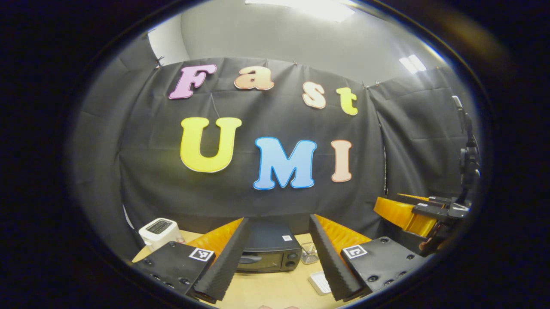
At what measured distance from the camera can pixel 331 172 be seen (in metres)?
0.846

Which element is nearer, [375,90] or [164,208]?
[164,208]

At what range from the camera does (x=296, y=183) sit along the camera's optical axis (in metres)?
0.808

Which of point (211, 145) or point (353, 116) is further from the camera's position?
point (353, 116)

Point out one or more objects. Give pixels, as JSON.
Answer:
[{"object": "white appliance", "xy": [160, 231]}, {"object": "wooden table", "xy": [275, 292]}, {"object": "black electric oven", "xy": [268, 252]}]

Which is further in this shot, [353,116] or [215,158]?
[353,116]

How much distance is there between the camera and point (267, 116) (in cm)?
78.2

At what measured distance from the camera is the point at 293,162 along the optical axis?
79.5 cm

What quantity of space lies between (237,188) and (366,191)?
877mm

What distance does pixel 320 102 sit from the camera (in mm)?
850

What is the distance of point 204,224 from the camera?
0.677m

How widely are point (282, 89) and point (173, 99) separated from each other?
0.730 metres

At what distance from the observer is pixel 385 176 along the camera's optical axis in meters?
0.752

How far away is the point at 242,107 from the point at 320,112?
0.508 meters

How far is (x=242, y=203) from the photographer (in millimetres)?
732

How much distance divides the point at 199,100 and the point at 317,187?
0.977m

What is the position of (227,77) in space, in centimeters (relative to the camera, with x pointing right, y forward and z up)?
(-30.7, 70.9, 59.5)

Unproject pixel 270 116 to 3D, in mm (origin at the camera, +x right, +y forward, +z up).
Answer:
(-24, 786, 280)
